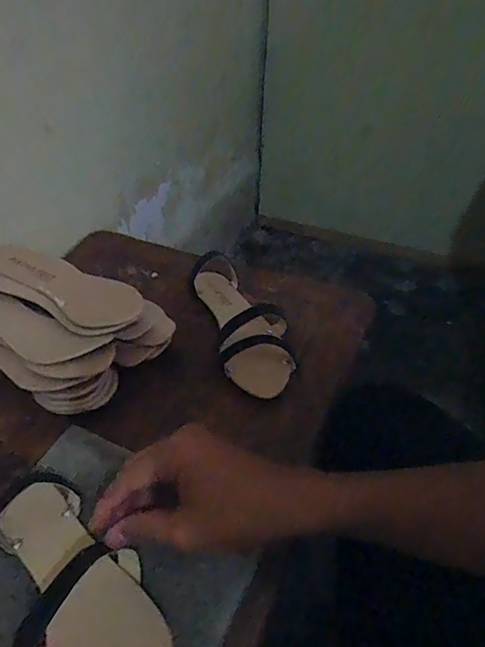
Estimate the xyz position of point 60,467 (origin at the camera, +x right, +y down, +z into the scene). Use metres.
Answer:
(-0.171, 0.135, 0.449)

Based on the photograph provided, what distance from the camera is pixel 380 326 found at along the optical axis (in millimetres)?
1214

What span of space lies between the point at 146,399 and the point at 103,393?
49mm

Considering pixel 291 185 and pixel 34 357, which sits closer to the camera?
pixel 34 357

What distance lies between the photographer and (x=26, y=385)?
475 mm

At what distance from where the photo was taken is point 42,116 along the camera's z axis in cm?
63.1

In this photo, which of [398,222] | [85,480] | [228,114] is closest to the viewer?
[85,480]

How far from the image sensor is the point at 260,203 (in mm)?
1355

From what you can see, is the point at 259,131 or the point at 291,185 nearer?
the point at 259,131

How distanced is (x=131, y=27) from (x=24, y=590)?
85.2 centimetres

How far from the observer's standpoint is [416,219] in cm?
132.1

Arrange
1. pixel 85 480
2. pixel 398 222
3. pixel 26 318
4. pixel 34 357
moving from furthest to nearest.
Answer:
pixel 398 222 > pixel 26 318 > pixel 34 357 > pixel 85 480

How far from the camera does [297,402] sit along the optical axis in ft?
1.675

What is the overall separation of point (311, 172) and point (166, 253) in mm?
643

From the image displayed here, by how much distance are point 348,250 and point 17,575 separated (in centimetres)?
123.3

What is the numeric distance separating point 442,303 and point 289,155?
0.619 metres

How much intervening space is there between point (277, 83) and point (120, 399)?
2.708 ft

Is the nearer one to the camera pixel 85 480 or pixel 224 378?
pixel 85 480

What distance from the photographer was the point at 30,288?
0.553m

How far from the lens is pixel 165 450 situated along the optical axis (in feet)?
1.055

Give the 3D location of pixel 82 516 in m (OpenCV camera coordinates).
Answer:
(-0.132, 0.159, 0.395)

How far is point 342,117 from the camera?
85.8 cm

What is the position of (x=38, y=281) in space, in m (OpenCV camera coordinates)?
(-0.236, -0.049, 0.556)
